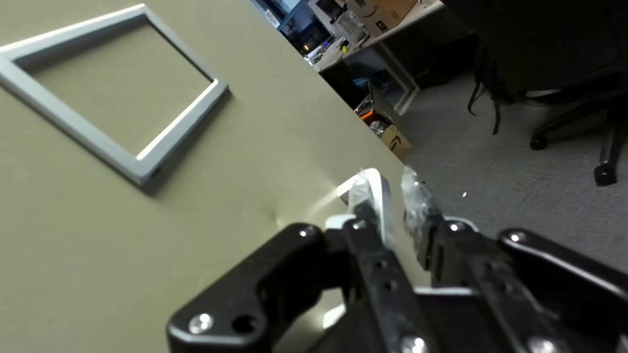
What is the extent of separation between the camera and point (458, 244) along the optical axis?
115 mm

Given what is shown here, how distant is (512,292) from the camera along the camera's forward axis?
0.09 metres

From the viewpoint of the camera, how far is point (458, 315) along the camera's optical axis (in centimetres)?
8.8

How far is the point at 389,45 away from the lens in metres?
2.82

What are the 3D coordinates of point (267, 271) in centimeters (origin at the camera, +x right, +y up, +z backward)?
(-1.4, -2.6, -9.9)

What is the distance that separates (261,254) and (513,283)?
6.9 centimetres

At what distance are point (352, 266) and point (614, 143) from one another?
61.08 inches

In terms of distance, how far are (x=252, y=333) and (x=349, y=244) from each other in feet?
0.14

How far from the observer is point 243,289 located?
0.09 metres

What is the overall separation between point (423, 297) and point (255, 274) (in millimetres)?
45

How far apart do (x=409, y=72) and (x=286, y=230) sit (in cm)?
302.0

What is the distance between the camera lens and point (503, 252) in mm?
115

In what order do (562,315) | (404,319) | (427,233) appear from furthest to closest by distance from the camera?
(427,233) → (562,315) → (404,319)

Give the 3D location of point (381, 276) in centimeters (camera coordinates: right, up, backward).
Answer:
(1.6, -2.5, -9.2)

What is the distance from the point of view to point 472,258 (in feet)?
0.33

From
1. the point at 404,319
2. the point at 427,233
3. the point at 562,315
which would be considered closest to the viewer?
the point at 404,319

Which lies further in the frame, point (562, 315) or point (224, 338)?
point (562, 315)

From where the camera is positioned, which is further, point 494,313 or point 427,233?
point 427,233

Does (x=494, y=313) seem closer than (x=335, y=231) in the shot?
Yes

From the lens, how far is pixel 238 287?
0.308 feet

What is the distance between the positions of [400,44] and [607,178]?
1953 millimetres

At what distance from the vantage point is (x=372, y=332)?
0.08m

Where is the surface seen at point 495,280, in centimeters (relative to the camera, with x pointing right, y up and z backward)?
(4.5, -2.6, -9.1)
